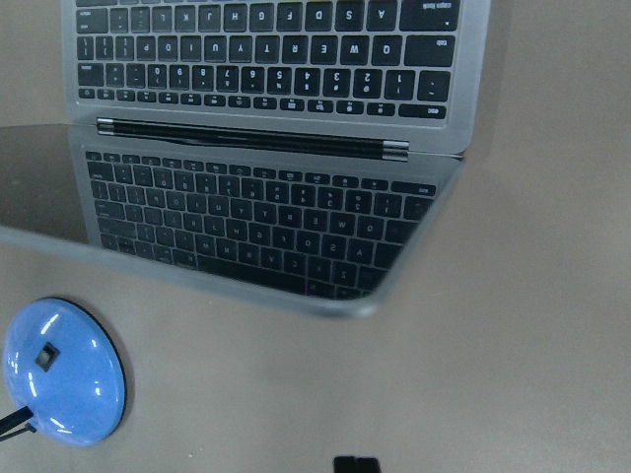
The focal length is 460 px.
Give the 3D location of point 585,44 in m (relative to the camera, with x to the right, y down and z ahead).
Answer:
(0.137, -0.097, 0.231)

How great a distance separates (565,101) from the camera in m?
0.239

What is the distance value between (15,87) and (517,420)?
457mm

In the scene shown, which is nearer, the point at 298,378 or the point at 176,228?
the point at 176,228

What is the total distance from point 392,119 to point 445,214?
0.209ft

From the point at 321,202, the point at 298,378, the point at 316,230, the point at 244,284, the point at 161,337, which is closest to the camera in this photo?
the point at 244,284

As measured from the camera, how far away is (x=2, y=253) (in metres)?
0.427

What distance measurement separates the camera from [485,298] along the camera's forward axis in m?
0.272

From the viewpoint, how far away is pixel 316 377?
0.324 metres

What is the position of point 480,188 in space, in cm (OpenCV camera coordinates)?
(9.4, -2.7, 26.2)

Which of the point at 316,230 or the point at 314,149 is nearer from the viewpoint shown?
the point at 316,230

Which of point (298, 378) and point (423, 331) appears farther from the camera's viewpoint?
point (298, 378)

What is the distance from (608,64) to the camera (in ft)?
0.751

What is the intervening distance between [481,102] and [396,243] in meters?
0.136

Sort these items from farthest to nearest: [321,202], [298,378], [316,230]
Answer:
[298,378]
[321,202]
[316,230]

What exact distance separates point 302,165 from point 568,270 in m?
0.160

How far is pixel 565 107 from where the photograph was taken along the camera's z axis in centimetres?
23.9

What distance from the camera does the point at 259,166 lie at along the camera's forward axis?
25.8cm

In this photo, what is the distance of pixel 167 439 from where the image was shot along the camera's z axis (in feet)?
1.282

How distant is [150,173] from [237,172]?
0.045 meters

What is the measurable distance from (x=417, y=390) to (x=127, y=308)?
0.242 m

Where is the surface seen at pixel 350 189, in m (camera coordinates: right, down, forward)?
(0.016, -0.022, 0.219)

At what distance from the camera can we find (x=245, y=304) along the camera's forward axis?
336mm
